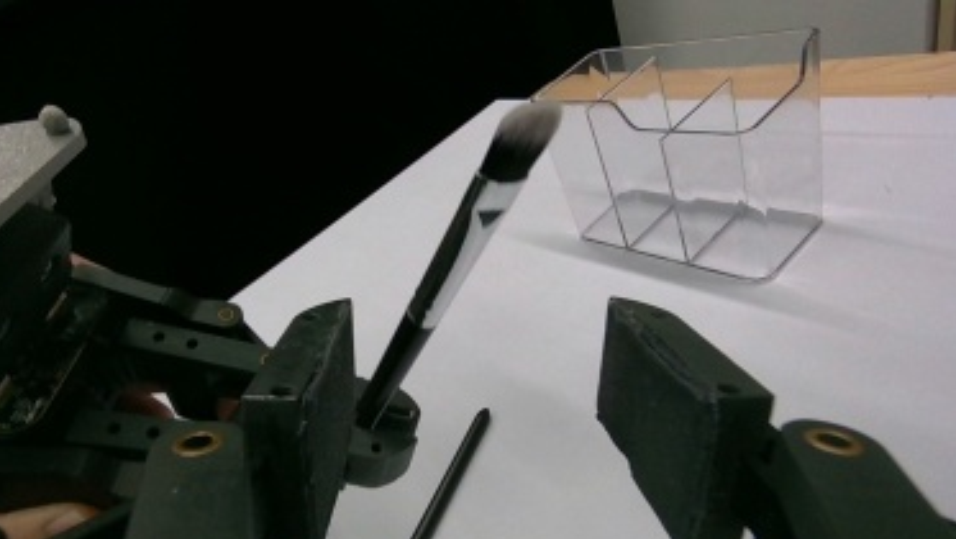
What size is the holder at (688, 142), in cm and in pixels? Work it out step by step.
Physical span ≈ 13.0 cm
Edges: (560, 176), (817, 150)
Apparent span = √((817 - 560)² + (176 - 150)²) = 258 px
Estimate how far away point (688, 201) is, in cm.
27.7
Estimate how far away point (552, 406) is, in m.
0.277
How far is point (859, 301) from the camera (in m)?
0.246
